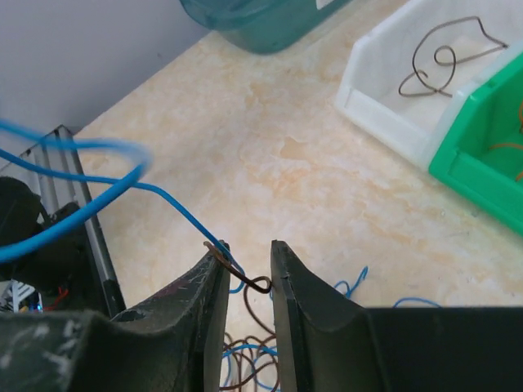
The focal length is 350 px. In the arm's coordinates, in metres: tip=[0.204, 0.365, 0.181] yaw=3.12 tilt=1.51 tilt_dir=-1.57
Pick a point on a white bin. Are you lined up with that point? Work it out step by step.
White bin: at (409, 122)
Spot straight below the gripper: (330, 344)
Error right in the picture ≈ 0.098 m
Error up in the picture ≈ 0.158 m
Picture right, in the arm's axes = (cos(yaw), sin(yaw)) = (cos(3.12), sin(3.12)) = (-1.000, 0.022)
Picture up, in the arm's axes = (-sin(yaw), cos(yaw)) = (-0.022, -1.000)
Move = error right × picture right + error up × picture up = 0.098 × (-1.000, 0.022) + 0.158 × (-0.022, -1.000) = (-0.101, -0.156) m
New position = tip + move = (0.204, 0.365) + (-0.101, -0.156) = (0.103, 0.209) m
Distance to move = √((-0.101)² + (-0.156)²) = 0.186 m
Lined up (within 0.02 m)? 0.186 ≥ 0.02, so no
